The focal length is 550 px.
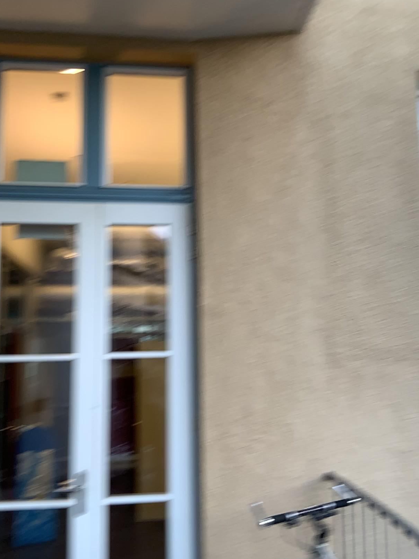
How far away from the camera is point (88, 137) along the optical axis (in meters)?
3.44

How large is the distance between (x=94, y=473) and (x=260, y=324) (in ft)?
4.02

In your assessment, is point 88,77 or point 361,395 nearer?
point 361,395

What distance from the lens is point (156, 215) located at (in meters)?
3.29

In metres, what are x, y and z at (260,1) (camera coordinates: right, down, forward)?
(0.28, -1.54, 3.07)

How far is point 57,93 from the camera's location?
3.86m

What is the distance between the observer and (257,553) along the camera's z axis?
293cm

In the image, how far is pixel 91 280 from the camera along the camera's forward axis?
3.18 metres

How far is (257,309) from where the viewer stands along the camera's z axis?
3.10 meters

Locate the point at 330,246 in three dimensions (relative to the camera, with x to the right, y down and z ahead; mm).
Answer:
(701, -189, 3188)

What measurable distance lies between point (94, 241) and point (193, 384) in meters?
1.01

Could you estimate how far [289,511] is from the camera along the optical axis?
9.76ft

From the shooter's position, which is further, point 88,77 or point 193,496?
point 88,77

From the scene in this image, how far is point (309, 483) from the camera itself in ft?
9.86

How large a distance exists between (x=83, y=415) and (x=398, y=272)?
77.7 inches

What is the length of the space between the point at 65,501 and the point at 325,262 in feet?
6.44

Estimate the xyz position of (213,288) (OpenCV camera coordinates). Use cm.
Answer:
(2, 5, 313)

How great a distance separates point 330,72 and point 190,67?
0.85 m

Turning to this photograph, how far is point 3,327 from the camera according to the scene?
316 centimetres

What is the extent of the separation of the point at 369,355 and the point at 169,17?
2215 mm
